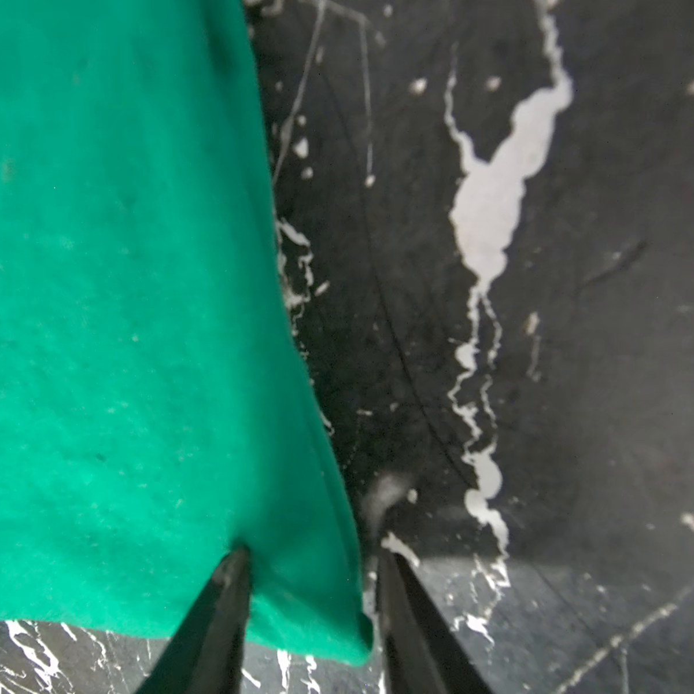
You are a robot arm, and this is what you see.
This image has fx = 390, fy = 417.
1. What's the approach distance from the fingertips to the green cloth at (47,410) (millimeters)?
roughly 20 millimeters
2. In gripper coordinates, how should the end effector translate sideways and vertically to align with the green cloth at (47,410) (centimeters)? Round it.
left by 7 centimeters / up by 3 centimeters
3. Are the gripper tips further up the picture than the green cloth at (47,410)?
no
